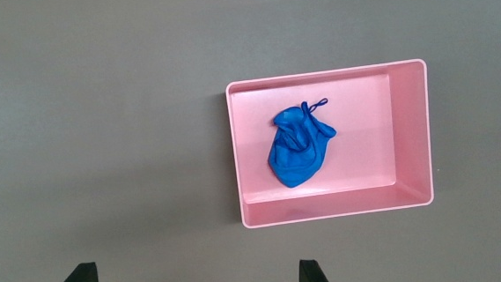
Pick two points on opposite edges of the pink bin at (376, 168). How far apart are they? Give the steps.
Physical span ≈ 32.9 cm
Edges: (235, 156), (429, 131)
Apparent span = √((429 - 235)² + (156 - 131)²) = 196 px
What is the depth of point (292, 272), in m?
0.673
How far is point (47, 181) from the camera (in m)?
0.648
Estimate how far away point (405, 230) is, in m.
0.665
